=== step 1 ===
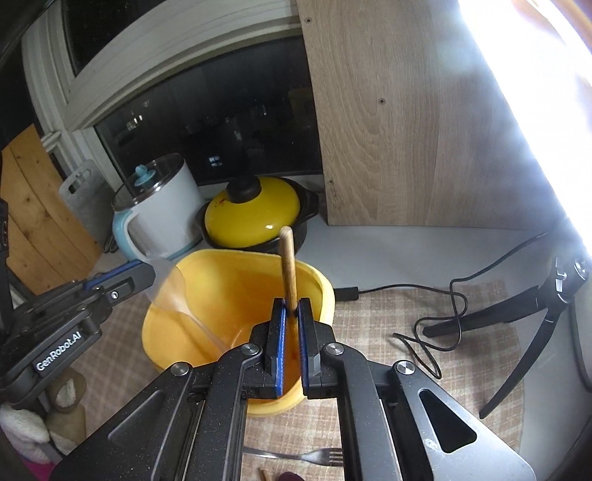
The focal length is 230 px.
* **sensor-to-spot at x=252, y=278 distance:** 20.0 cm
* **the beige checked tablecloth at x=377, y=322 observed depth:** 25.8 cm
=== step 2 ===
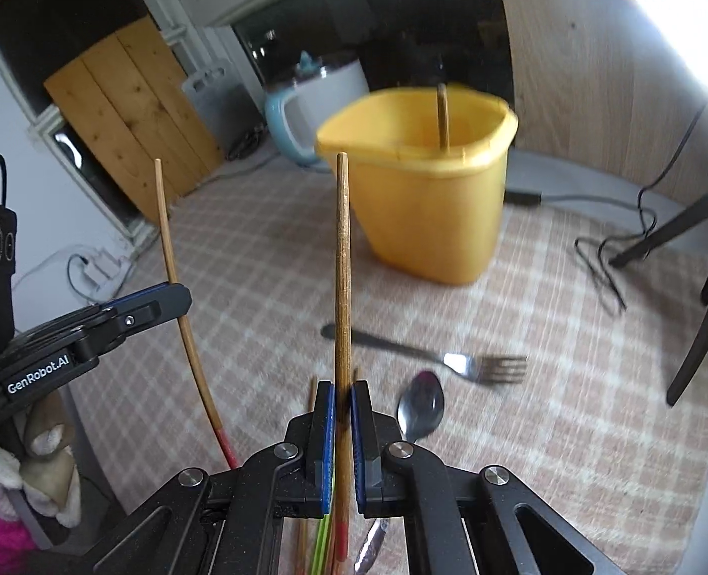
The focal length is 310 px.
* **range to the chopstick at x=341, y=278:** 12.9 cm
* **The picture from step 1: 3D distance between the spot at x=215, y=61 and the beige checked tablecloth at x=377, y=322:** 49.0 cm
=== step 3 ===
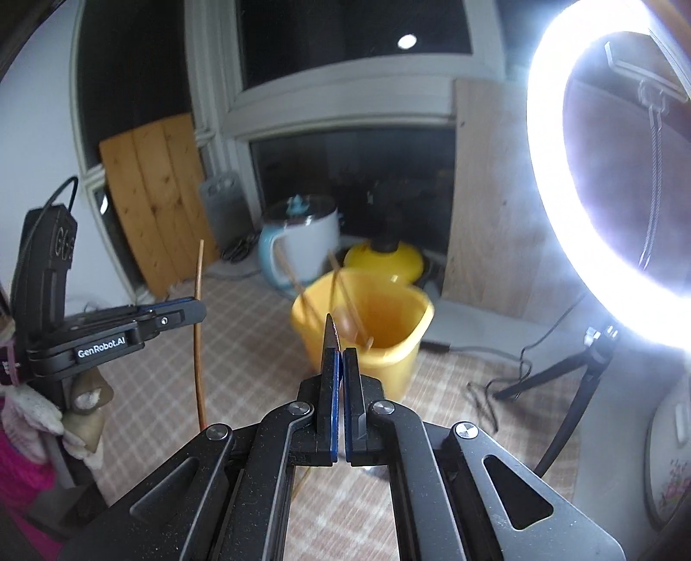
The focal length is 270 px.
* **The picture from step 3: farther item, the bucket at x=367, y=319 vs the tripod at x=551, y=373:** the bucket
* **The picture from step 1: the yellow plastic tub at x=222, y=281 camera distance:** 21.0 cm
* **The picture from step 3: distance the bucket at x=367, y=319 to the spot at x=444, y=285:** 20.8 cm
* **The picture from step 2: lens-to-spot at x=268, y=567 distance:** 3.8 cm
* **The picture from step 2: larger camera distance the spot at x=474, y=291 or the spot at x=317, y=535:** the spot at x=474, y=291
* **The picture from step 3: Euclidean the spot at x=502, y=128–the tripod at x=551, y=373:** 35.0 cm
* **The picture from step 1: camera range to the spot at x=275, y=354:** 7.7 cm
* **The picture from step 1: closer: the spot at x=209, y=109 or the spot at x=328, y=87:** the spot at x=328, y=87
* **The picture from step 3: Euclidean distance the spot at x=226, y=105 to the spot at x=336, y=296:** 64.5 cm
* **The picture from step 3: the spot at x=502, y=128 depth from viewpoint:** 30.0 cm
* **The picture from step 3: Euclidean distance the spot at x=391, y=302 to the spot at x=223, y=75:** 74.0 cm
